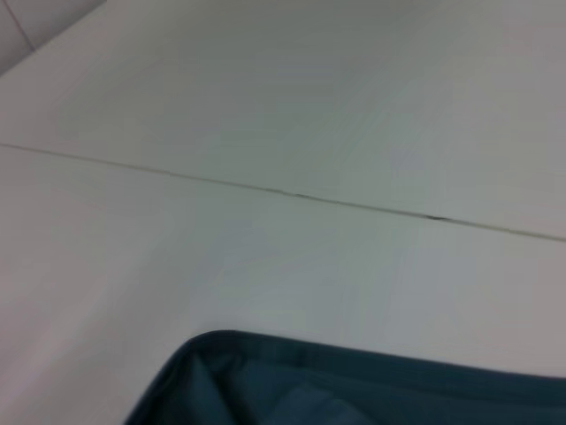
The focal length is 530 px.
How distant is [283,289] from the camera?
1.172 feet

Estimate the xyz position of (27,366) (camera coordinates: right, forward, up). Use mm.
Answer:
(-174, 362, -101)

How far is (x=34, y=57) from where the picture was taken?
81.6 cm

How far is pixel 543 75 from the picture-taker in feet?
1.497

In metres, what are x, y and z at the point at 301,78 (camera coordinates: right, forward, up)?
(0.014, 0.560, 0.143)

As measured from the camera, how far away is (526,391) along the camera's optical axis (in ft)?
0.866

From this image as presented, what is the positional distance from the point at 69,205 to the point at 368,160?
0.275m

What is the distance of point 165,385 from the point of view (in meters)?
0.300

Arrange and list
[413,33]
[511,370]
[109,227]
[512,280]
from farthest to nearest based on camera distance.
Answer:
[413,33] → [109,227] → [512,280] → [511,370]

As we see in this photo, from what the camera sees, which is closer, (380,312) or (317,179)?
(380,312)

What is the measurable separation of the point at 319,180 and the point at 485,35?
240mm

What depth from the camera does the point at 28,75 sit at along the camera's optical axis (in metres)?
0.768

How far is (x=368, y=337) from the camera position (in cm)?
31.4

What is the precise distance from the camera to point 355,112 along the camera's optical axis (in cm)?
48.8

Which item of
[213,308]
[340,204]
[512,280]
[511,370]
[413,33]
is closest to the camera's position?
[511,370]

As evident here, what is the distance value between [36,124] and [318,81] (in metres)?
0.343

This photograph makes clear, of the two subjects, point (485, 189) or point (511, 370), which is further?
point (485, 189)

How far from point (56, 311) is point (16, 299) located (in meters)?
0.045

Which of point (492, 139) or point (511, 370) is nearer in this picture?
point (511, 370)

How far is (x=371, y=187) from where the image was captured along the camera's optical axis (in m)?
0.410

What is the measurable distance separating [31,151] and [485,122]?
47.0cm

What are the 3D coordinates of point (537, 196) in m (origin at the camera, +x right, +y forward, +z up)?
(0.167, 0.362, 0.013)

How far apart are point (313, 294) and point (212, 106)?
0.289 meters
